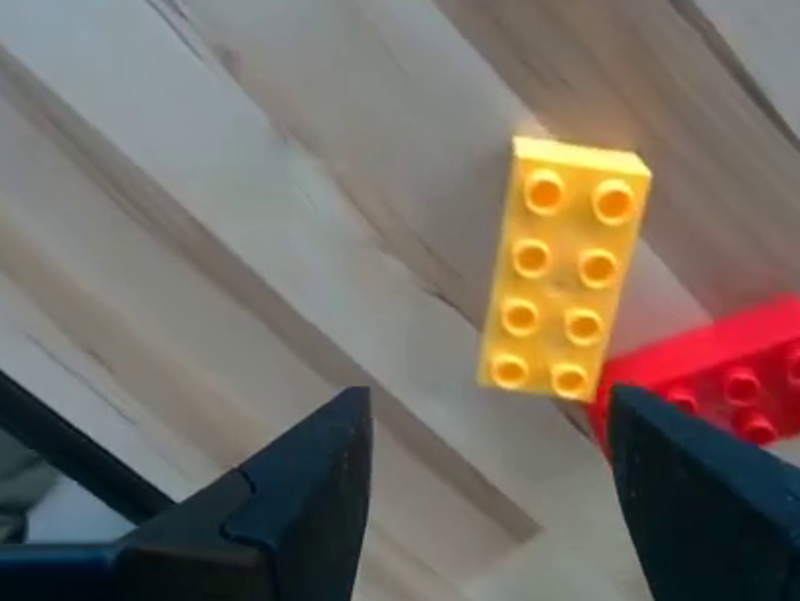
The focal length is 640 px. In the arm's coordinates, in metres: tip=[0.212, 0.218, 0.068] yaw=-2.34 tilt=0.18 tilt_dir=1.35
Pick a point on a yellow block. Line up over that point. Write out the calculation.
Yellow block: at (568, 268)
Spot straight below the gripper: (514, 269)
Gap right in the picture ≈ 0.014 m
Gap up in the picture ≈ 0.001 m
Picture right, in the arm's axes = (cos(yaw), sin(yaw)) = (cos(-2.34), sin(-2.34)) = (-0.696, -0.718)
Picture up, in the arm's axes = (-sin(yaw), cos(yaw)) = (0.718, -0.696)
Move = gap right × picture right + gap up × picture up = 0.014 × (-0.696, -0.718) + 0.001 × (0.718, -0.696) = (-0.009, -0.011) m
Goal = tip + move = (0.212, 0.218) + (-0.009, -0.011) = (0.203, 0.207) m
Length of the move = √((-0.009)² + (-0.011)²) = 0.014 m
Lined up before the move (within 0.02 m)? 0.014 < 0.02, so yes
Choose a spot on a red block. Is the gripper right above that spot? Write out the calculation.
Red block: at (735, 379)
Spot straight below the gripper: (514, 269)
Gap right in the picture ≈ 0.060 m
Gap up in the picture ≈ -0.028 m
Picture right, in the arm's axes = (cos(yaw), sin(yaw)) = (cos(-2.34), sin(-2.34)) = (-0.696, -0.718)
Picture up, in the arm's axes = (-sin(yaw), cos(yaw)) = (0.718, -0.696)
Move = gap right × picture right + gap up × picture up = 0.060 × (-0.696, -0.718) + (-0.028) × (0.718, -0.696) = (-0.062, -0.024) m
Goal = tip + move = (0.212, 0.218) + (-0.062, -0.024) = (0.150, 0.194) m
Length of the move = √((-0.062)² + (-0.024)²) = 0.066 m
Lined up (within 0.02 m)? 0.066 ≥ 0.02, so no
